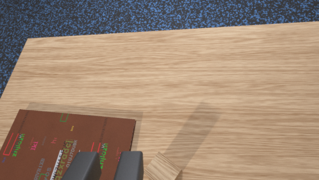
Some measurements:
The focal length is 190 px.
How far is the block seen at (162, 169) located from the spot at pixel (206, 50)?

25.0 centimetres

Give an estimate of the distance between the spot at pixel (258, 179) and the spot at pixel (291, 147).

7.4 centimetres

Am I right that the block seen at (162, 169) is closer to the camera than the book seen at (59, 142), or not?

yes

